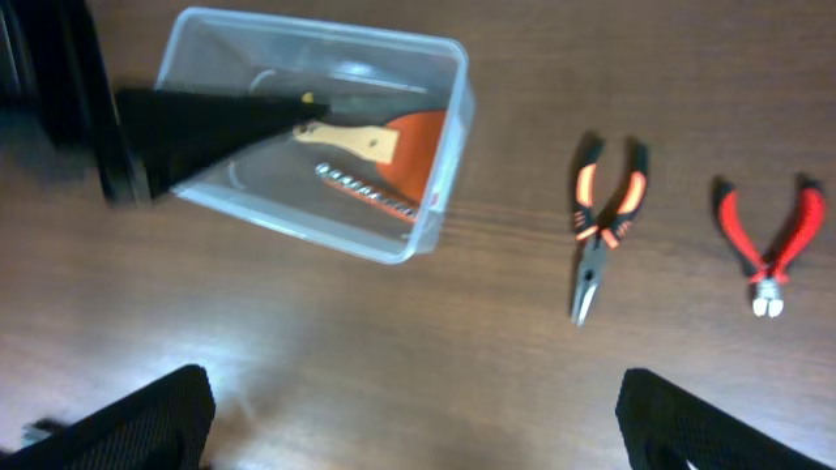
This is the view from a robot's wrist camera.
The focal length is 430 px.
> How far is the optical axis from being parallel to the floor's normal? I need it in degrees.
approx. 19°
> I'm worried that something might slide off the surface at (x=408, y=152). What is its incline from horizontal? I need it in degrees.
approx. 6°
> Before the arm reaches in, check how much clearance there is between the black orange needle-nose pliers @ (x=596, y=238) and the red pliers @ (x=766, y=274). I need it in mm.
approx. 53 millimeters
